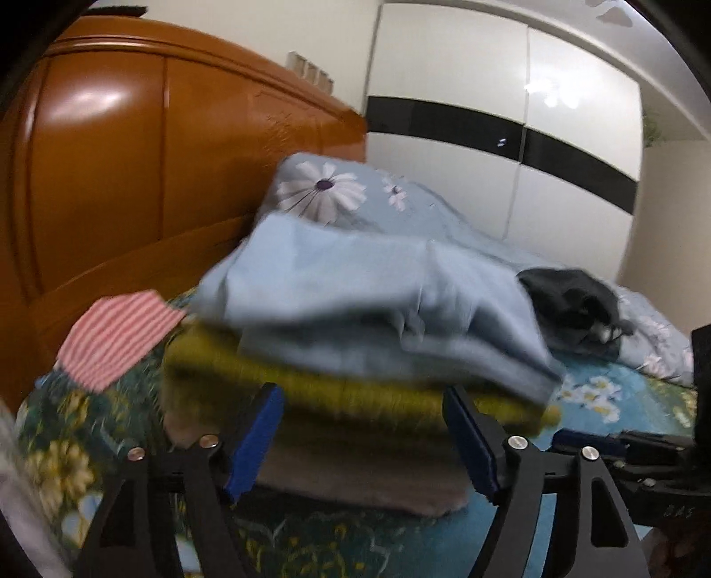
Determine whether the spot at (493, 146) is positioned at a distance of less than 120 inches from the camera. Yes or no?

Yes

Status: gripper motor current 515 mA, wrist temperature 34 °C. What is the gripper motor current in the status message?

The gripper motor current is 515 mA.

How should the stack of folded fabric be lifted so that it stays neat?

Support it from underneath, keeping it level.

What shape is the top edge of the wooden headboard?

The top edge of the headboard is gently curved.

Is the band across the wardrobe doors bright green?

No, the band is black.

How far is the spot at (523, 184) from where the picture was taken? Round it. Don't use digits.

Fifty-six inches

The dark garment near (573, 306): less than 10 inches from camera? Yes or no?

No

